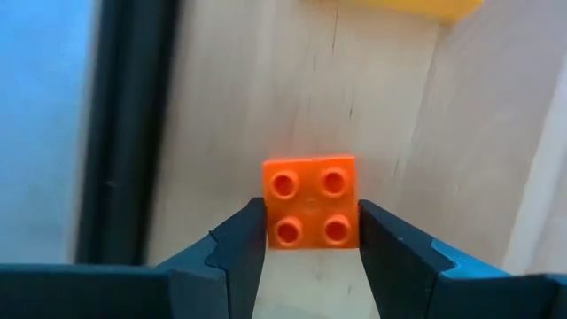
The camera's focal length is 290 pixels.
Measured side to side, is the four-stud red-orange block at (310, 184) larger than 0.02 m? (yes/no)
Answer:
yes
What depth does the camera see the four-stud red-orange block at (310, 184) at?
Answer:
9.7 cm
